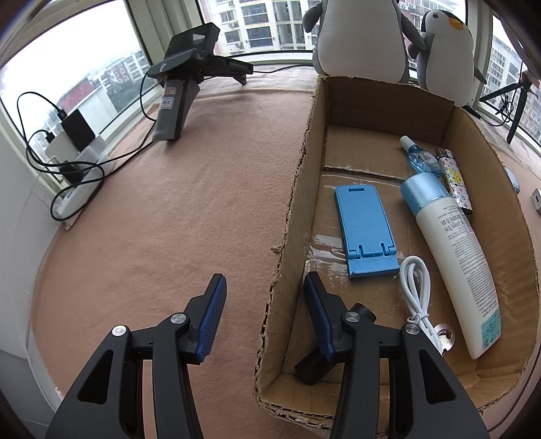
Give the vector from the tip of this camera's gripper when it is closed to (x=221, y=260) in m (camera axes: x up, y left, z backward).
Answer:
(0.008, 0.033, -0.020)

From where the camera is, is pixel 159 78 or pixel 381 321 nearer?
pixel 381 321

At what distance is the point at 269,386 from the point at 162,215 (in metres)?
0.172

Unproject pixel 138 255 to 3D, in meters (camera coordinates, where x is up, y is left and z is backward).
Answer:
(-0.029, 0.119, -0.164)

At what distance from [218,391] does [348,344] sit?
0.314 ft

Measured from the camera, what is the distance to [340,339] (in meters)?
0.068

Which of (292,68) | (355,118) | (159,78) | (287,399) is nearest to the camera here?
(287,399)

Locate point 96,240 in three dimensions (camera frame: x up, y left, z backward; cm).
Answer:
(-2.0, 20.2, -18.5)

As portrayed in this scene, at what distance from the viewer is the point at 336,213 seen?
6.00 inches

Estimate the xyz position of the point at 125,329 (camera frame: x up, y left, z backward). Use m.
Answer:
(-0.044, 0.060, -0.064)

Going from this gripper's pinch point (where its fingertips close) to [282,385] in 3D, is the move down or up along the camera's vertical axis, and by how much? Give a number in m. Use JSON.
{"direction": "down", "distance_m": 0.042}

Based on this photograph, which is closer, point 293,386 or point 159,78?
point 293,386

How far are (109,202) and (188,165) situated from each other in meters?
0.125

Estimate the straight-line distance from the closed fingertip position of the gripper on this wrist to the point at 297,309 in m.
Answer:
0.028

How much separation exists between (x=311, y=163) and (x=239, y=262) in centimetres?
8.5

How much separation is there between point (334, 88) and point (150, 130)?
0.295 m

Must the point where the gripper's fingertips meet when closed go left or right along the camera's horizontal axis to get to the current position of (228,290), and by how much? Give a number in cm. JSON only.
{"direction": "left", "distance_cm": 2.6}

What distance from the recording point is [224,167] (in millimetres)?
203

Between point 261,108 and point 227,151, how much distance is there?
98 millimetres

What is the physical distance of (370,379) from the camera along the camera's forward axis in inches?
1.75

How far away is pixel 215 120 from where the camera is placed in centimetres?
26.2

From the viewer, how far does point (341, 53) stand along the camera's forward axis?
0.237m

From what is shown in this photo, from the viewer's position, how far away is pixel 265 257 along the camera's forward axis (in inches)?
5.75

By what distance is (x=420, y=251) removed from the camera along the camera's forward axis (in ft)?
0.401

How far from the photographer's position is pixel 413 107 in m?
0.159

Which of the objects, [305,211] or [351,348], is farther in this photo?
[305,211]

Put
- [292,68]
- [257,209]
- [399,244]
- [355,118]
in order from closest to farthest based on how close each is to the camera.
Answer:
[399,244], [257,209], [355,118], [292,68]
